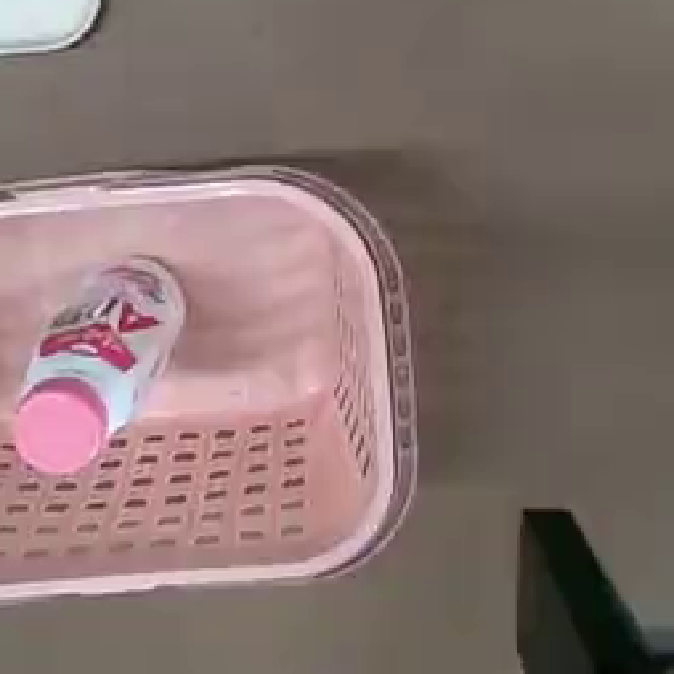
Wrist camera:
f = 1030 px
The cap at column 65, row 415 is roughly 4.0 centimeters across.
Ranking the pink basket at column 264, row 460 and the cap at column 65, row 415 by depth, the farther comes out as the pink basket.
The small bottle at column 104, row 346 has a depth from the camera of 48.9 centimeters.
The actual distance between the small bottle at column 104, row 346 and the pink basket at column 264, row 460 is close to 14.8 centimeters.
